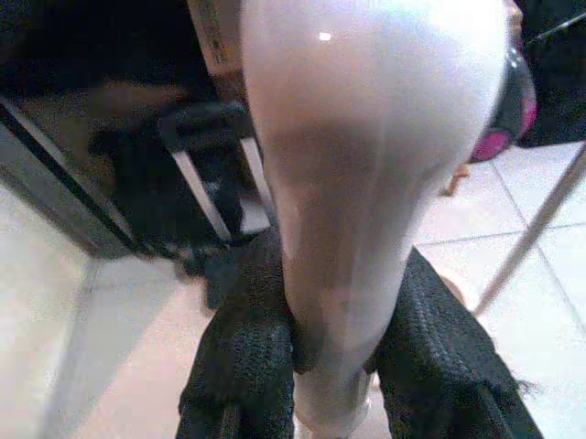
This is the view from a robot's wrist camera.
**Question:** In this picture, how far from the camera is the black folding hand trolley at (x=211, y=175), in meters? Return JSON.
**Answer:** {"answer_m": 0.861}

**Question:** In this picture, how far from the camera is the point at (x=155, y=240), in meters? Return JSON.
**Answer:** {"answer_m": 0.984}

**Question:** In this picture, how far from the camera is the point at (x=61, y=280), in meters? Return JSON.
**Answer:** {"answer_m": 0.945}

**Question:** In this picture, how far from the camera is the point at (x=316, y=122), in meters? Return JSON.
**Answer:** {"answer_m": 0.051}

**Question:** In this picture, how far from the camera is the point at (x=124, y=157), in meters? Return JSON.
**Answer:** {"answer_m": 0.894}

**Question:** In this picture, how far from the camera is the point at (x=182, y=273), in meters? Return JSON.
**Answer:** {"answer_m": 0.977}

